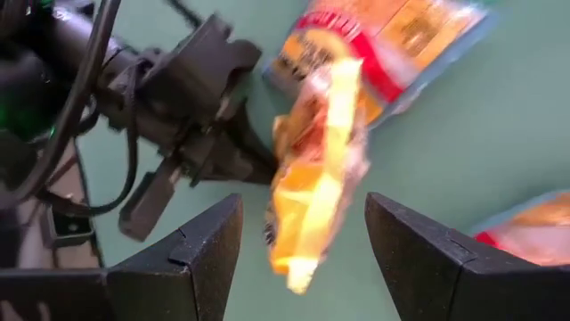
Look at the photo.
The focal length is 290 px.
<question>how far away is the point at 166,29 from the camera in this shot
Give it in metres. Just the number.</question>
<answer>0.368</answer>
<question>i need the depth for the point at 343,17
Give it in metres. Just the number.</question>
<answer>0.215</answer>
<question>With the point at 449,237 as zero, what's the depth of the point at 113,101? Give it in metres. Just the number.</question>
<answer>0.128</answer>
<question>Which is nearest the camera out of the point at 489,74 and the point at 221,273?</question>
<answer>point at 221,273</answer>
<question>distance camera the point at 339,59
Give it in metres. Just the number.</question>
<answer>0.211</answer>
